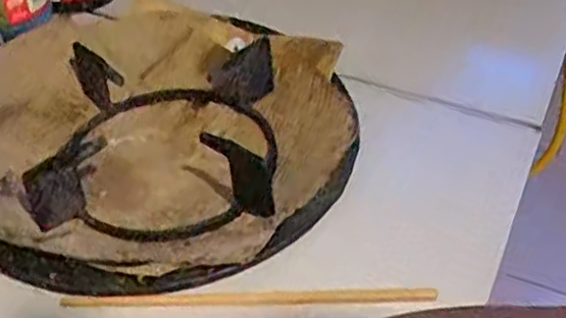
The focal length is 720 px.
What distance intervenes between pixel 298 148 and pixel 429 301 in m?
0.17

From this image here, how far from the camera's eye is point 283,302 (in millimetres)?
472

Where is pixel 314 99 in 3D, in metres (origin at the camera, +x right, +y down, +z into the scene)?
(0.027, -0.051, 0.619)

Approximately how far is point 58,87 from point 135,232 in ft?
0.60

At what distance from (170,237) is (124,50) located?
22.1cm

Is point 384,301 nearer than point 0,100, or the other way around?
point 384,301

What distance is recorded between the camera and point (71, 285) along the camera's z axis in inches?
19.09

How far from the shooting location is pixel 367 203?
0.82 meters

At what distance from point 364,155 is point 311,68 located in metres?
0.16

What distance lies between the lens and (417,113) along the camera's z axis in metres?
0.69

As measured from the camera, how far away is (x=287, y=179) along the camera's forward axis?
0.57 meters

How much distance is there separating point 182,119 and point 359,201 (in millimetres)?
252

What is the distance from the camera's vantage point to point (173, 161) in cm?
63.4

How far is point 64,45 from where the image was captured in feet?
2.19

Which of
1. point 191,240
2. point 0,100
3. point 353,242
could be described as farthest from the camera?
point 353,242

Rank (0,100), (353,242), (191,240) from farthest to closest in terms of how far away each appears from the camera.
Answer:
(353,242) > (0,100) > (191,240)

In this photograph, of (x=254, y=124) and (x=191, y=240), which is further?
(x=254, y=124)

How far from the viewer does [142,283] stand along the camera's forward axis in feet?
1.54

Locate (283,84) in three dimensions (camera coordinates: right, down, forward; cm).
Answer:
(0.0, -6.7, 64.6)

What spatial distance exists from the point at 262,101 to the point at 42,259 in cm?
24.4

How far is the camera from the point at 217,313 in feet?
1.51

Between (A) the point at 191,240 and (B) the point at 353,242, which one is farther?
(B) the point at 353,242

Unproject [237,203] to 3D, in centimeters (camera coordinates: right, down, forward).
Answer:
(-3.6, 3.5, 57.1)
